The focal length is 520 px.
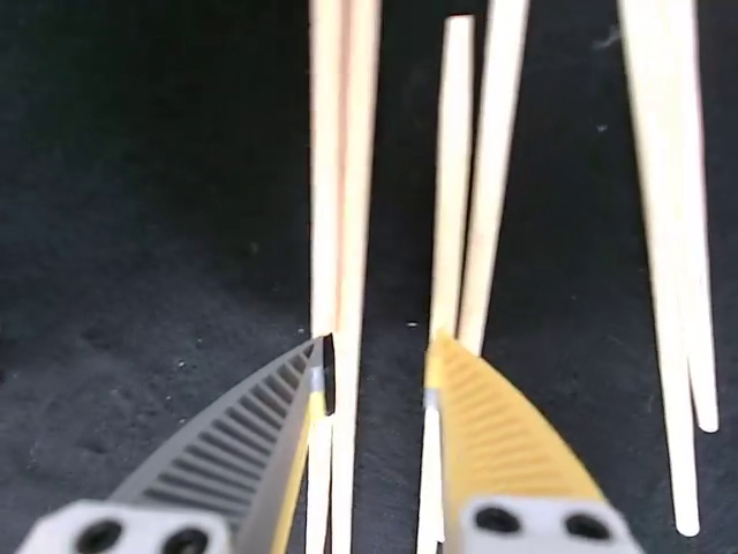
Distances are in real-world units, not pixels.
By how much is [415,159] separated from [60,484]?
5.62 inches

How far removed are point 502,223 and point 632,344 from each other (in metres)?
0.051

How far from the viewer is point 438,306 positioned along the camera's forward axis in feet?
0.430

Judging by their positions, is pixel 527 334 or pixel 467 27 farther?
pixel 527 334

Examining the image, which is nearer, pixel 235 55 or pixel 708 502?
pixel 235 55

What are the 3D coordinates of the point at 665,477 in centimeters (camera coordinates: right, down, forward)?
(9.1, 6.1, 15.9)

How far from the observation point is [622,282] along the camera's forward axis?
0.423ft

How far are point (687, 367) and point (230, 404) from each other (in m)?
0.119

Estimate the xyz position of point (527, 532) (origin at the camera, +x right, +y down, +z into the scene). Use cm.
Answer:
(2.2, 3.5, 7.1)

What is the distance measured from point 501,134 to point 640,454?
0.107 metres

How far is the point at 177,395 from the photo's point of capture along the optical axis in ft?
0.469

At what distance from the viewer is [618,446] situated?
15.3cm

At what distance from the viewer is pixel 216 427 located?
9.5 centimetres

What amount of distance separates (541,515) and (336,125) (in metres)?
0.082

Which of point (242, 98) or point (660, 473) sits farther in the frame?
point (660, 473)

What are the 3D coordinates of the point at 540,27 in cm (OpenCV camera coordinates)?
(3.4, -4.9, 10.3)

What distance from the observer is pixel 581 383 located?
14.3 cm

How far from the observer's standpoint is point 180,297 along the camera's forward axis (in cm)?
12.9

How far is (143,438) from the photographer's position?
0.493ft

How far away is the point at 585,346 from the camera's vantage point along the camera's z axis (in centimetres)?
13.7
